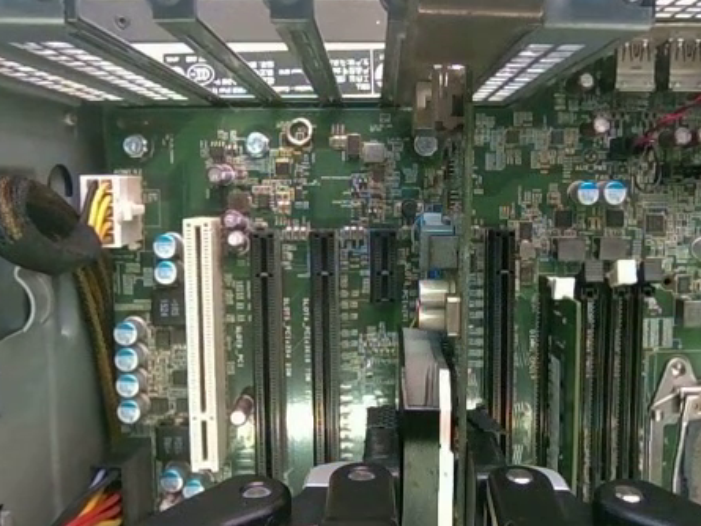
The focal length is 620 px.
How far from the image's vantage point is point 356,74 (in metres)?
0.172

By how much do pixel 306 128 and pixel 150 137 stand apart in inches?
2.11

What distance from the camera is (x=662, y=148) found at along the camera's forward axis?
210 millimetres

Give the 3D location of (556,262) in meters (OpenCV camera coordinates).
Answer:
(0.074, 0.000, 0.217)

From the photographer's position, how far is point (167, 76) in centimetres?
16.7

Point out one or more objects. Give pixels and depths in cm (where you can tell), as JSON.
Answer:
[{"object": "gpu", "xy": [427, 399]}, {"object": "motherboard", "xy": [687, 211], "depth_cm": 21.3}]

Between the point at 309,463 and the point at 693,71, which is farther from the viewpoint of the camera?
the point at 309,463

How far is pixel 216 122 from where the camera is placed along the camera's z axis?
0.709 ft

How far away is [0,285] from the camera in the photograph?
0.173m

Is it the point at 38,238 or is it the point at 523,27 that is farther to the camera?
the point at 38,238

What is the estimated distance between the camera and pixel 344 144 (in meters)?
0.216

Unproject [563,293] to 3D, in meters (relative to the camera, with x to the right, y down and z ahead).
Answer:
(0.070, 0.010, 0.199)

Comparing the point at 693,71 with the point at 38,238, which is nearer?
the point at 38,238

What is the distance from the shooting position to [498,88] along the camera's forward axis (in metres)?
0.177

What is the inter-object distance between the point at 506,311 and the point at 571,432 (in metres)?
0.050

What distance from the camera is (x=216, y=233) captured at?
0.698ft
